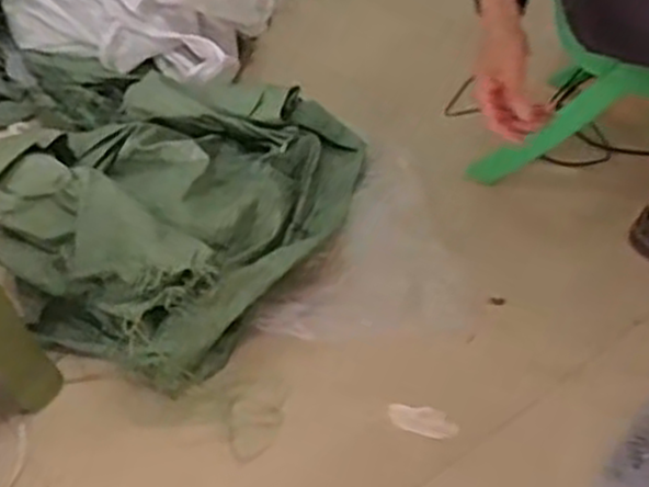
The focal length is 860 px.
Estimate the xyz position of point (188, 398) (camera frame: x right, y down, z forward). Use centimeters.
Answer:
(-17.8, 20.2, 112.0)

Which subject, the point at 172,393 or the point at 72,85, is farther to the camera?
the point at 72,85

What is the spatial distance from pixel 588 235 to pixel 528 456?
1.435 ft

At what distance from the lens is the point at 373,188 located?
138.9cm

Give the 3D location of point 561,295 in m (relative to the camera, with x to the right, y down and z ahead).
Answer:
(0.338, 0.074, 1.226)

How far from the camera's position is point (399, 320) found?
1.192 metres

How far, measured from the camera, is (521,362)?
1138mm

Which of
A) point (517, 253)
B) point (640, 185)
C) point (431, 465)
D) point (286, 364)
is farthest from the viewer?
point (640, 185)

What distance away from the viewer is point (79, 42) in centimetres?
169.1

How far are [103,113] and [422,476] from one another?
908 mm

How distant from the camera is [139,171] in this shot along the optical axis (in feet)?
4.202

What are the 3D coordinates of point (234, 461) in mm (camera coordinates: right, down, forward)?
(-109, 262, 1036)

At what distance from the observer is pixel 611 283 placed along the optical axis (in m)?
1.238

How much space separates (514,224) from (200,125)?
1.752 feet

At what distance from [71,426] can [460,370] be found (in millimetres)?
506

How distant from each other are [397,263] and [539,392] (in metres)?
0.284

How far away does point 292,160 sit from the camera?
1.359 meters

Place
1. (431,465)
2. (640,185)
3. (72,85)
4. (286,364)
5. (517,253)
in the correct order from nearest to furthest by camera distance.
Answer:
(431,465) < (286,364) < (517,253) < (640,185) < (72,85)

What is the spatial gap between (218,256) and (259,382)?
0.179 metres

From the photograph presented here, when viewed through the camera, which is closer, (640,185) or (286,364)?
(286,364)

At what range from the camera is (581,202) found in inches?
54.93

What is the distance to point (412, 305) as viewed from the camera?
1214 millimetres

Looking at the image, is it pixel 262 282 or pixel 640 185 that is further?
pixel 640 185
